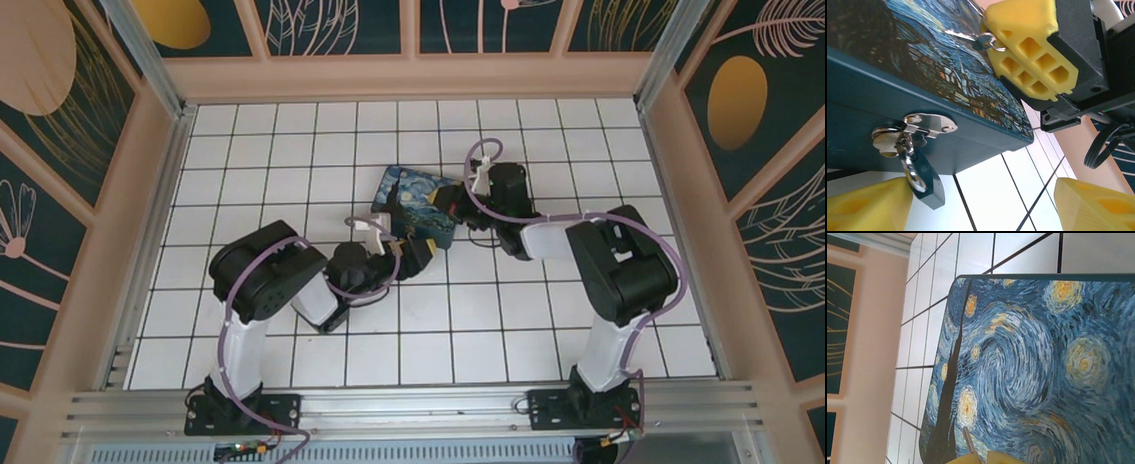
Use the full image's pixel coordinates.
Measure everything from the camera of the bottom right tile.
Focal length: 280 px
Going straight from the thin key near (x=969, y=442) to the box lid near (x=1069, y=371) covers 7 cm.
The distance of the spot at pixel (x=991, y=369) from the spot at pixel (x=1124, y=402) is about 6 cm.
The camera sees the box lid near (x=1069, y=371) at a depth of 8 cm.
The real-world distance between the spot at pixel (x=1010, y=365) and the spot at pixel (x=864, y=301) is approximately 67 cm.
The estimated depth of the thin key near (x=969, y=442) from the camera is 13 cm.
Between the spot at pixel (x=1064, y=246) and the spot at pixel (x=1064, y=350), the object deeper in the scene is the spot at pixel (x=1064, y=246).
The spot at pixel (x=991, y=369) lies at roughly 12 cm from the camera.
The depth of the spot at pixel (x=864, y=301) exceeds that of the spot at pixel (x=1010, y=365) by 58 cm.
